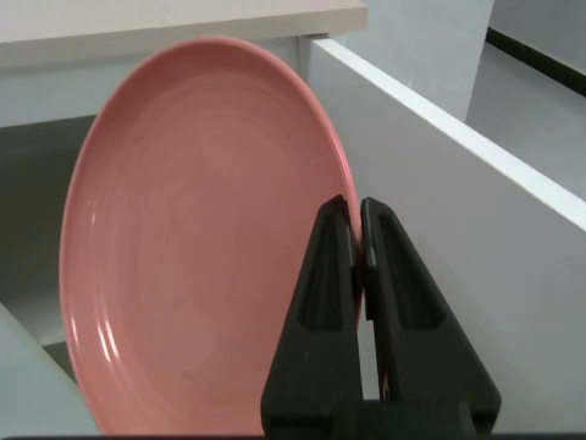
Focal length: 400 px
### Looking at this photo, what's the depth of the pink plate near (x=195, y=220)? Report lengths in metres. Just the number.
0.174

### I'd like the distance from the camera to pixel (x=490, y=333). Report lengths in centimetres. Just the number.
22.3

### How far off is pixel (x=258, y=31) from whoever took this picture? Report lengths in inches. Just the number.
12.4

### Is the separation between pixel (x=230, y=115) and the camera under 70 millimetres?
no

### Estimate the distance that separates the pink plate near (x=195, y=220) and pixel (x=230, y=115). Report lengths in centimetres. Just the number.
4.8

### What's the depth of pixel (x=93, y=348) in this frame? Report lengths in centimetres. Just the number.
18.8

